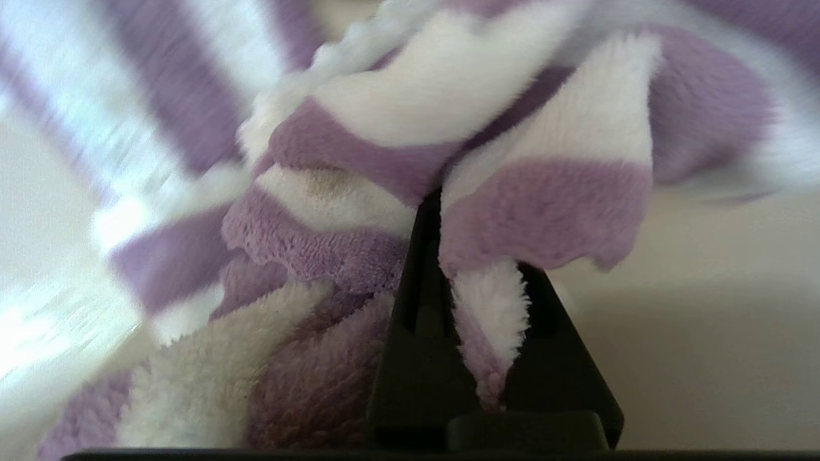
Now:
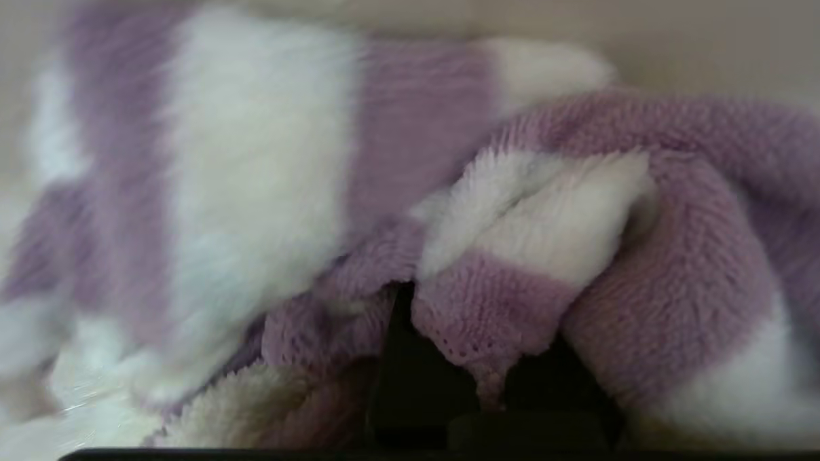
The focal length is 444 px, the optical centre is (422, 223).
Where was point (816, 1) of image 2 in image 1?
out of view
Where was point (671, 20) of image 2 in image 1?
out of view
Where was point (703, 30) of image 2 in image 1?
out of view
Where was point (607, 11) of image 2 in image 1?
out of view
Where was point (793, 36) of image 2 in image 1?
out of view
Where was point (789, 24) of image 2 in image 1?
out of view
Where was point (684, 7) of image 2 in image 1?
out of view
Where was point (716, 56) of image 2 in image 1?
out of view
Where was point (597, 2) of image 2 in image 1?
out of view
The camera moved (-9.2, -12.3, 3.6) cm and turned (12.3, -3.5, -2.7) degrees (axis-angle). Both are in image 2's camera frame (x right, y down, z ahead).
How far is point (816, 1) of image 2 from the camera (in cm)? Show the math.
In image 1: out of view, so can't triangulate
Depth by eye ≈ 10.6 cm
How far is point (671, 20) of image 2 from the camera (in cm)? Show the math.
In image 1: out of view, so can't triangulate
Depth by eye ≈ 10.8 cm
